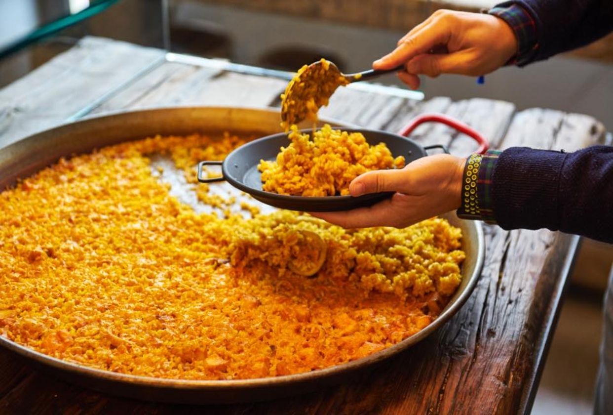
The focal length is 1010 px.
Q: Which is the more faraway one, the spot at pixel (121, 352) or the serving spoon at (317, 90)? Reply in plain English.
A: Depth comparison of the spot at pixel (121, 352) and the serving spoon at (317, 90): the farther is the serving spoon at (317, 90).
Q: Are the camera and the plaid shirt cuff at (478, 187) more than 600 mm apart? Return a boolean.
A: True
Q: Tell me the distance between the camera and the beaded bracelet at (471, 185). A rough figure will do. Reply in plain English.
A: Along the camera's viewing axis, the beaded bracelet at (471, 185) is 975 mm out.
